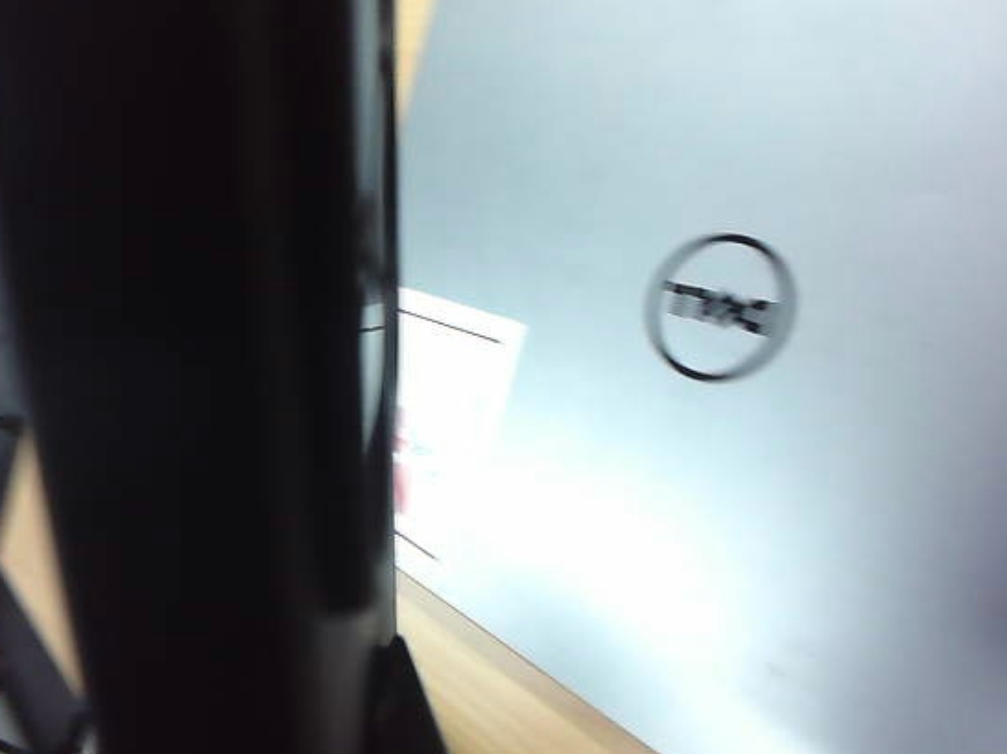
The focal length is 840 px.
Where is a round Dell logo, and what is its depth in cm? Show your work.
Pixel: (714, 332)
Endpoints: (648, 307), (793, 307)
Span in the image = 793 − 648 = 145 px
Physical span ≈ 4.0 cm
Distance from the camera = focal length × physical span ÷ span in the image = 840 × 4.0 ÷ 145 = 23.2 cm
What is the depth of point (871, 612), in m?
0.184
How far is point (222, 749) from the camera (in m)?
0.062
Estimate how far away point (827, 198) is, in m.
0.208
